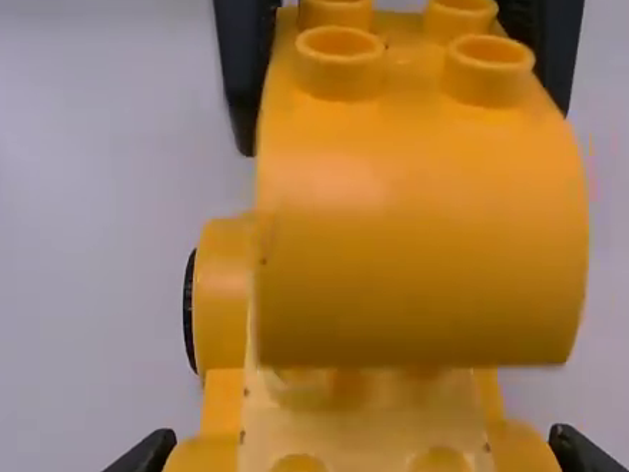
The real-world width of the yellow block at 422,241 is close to 31 millimetres.
